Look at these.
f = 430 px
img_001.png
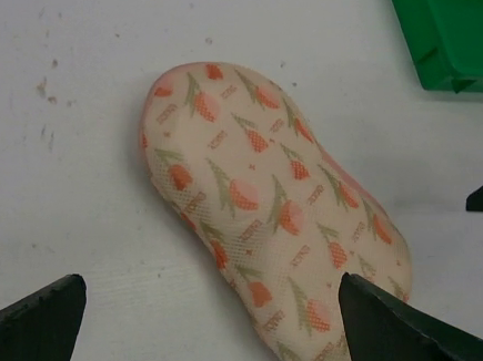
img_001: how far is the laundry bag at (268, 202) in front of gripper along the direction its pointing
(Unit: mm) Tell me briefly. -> Estimated 161 mm.
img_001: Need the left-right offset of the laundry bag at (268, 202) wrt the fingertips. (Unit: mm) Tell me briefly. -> It comes to 31 mm to the right.
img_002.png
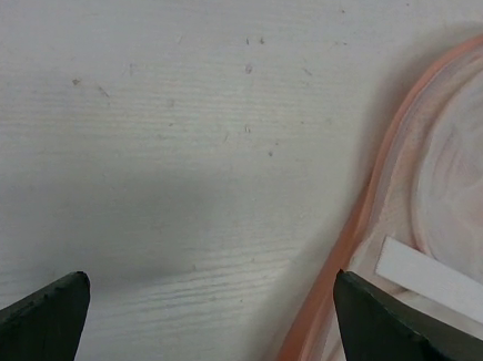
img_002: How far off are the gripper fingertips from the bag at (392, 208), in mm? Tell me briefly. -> 132 mm in a straight line.
